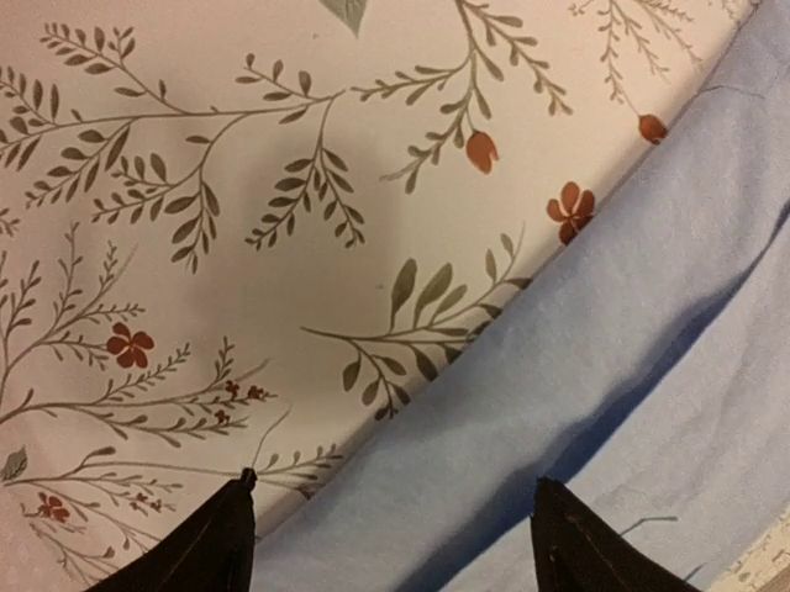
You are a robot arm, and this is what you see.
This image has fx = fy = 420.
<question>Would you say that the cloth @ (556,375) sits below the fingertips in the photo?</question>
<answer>No.</answer>
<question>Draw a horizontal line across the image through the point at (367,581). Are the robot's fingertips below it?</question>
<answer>No.</answer>
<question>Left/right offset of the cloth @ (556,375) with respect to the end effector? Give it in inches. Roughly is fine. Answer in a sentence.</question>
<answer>Seen from the wrist camera, the cloth @ (556,375) is offset from the fingertips by 2 inches to the right.</answer>
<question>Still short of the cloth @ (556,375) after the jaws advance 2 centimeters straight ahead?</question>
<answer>yes</answer>
